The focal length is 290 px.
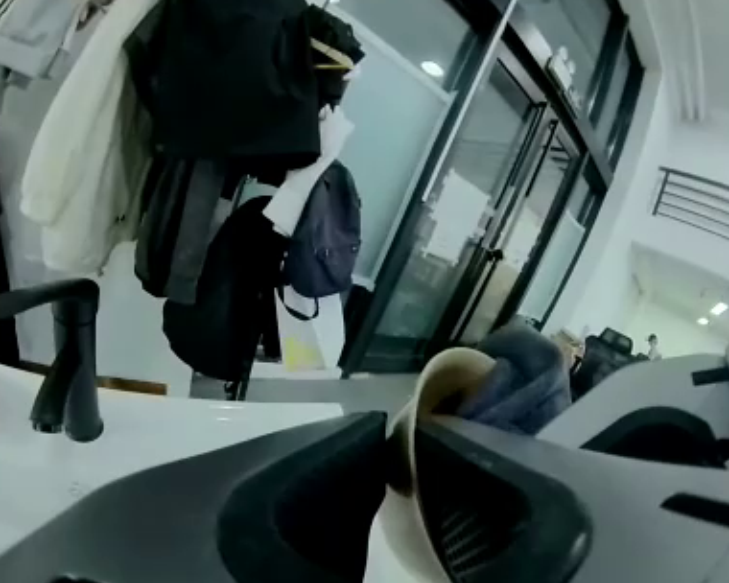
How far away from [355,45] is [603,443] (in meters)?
0.91

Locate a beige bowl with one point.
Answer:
(436, 386)

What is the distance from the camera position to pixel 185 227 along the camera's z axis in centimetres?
58.5

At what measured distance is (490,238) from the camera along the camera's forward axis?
201.7 cm

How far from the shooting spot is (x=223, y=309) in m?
0.69

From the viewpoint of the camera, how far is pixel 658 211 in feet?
9.40

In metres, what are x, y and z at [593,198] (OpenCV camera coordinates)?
(2.752, -1.109, 2.765)

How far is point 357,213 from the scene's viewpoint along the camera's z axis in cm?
84.5

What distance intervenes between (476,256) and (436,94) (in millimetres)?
1176

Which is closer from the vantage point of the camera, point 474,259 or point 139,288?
point 139,288

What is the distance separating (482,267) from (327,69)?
6.105 ft

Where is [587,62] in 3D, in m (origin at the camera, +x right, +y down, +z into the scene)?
(2.152, -2.254, 1.851)

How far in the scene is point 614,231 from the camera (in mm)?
2581

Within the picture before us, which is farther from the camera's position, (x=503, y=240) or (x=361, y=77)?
(x=503, y=240)

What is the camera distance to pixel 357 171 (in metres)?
1.42

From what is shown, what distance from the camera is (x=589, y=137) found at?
79.66 inches

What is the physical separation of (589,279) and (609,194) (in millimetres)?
1085

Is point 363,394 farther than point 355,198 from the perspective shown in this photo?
Yes
